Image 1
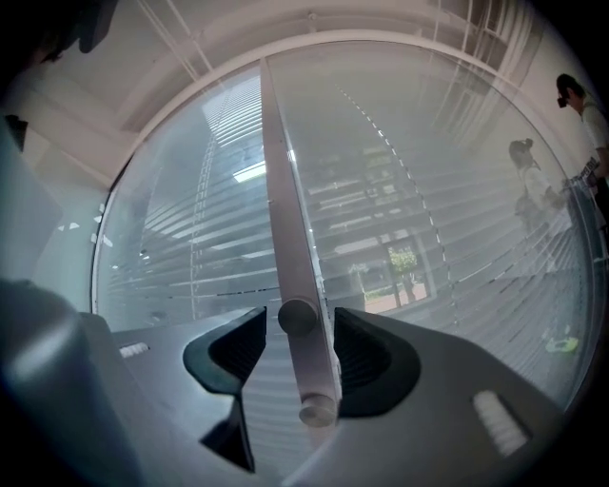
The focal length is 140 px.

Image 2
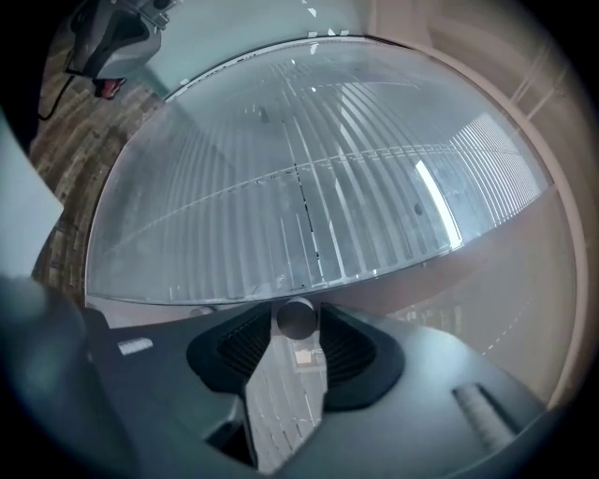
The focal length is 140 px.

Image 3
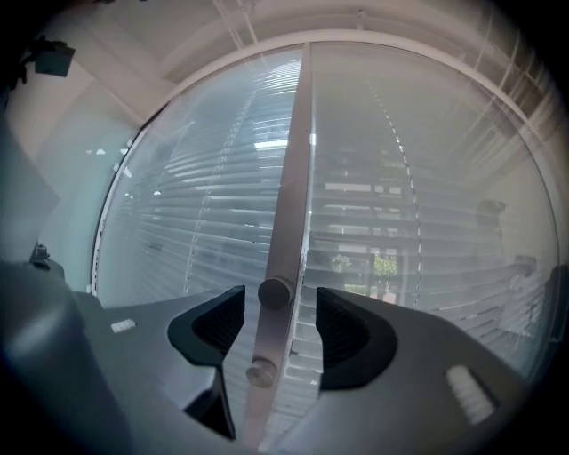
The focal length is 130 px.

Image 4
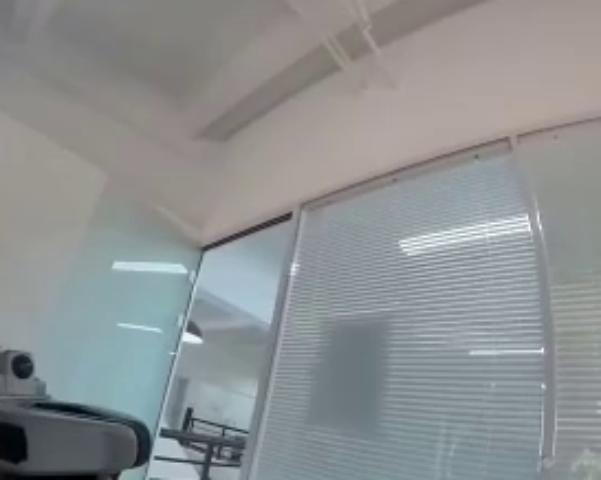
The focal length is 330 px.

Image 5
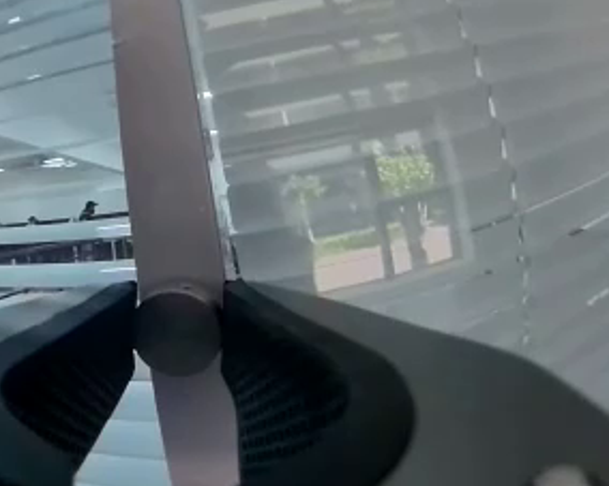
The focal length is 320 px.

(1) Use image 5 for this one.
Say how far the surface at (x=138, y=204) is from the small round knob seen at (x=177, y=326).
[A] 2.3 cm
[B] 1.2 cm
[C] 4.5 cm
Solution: [C]
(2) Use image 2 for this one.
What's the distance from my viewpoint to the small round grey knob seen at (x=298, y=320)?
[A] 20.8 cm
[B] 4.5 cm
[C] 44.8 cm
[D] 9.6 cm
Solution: [D]
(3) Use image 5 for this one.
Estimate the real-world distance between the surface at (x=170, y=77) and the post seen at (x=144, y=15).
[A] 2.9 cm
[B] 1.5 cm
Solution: [A]
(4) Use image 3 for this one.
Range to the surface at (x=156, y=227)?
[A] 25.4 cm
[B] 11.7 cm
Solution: [A]
